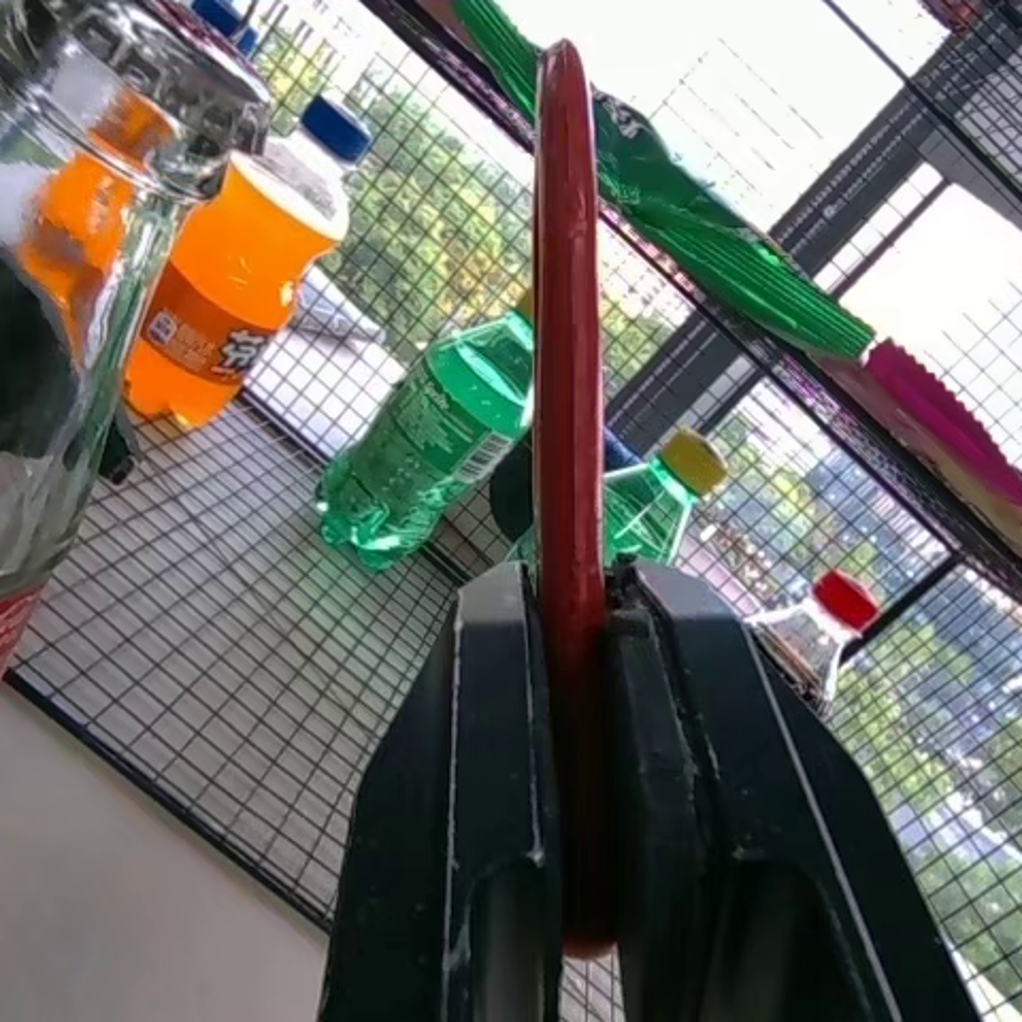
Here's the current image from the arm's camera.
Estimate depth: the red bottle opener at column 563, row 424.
The camera is 8.2 cm from the red bottle opener at column 563, row 424.
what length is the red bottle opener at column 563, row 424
I'd say 9.2 cm.
